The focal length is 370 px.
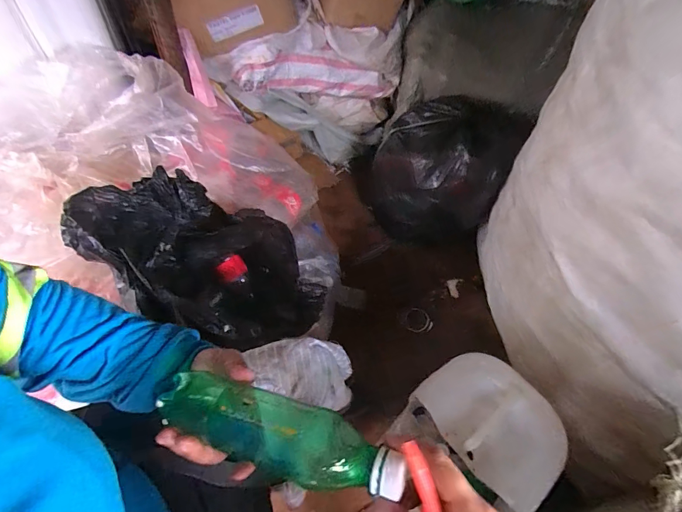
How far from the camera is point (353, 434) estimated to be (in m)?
0.276

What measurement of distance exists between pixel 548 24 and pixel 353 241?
0.843 meters

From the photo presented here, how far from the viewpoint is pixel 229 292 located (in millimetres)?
865

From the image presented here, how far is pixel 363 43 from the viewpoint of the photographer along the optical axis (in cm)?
115.3

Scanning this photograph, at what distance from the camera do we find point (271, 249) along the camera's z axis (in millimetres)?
856

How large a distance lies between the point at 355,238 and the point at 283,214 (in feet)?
1.158

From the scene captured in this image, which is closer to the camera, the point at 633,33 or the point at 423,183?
the point at 633,33

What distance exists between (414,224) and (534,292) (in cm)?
48.6

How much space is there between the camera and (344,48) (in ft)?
3.731

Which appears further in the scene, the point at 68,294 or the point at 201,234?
the point at 201,234

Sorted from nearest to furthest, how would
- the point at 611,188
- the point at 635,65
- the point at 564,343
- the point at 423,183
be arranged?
the point at 635,65
the point at 611,188
the point at 564,343
the point at 423,183

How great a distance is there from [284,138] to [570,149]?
0.877 m

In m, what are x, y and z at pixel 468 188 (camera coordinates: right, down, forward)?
(0.363, -0.193, 1.059)

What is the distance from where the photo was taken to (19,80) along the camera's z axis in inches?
33.22

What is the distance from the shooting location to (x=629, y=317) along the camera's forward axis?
0.570 metres

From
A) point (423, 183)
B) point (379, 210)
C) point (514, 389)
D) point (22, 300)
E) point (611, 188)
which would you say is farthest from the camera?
point (379, 210)

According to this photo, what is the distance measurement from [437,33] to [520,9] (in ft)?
0.769

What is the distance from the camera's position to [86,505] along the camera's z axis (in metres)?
0.220

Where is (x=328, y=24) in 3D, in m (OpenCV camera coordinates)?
(-0.038, -0.676, 1.089)

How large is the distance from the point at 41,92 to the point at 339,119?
83.5 centimetres

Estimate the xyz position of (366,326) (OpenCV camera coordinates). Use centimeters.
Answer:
(7.7, 21.6, 114.5)

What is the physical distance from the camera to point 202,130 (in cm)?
86.5

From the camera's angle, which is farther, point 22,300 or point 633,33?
point 633,33
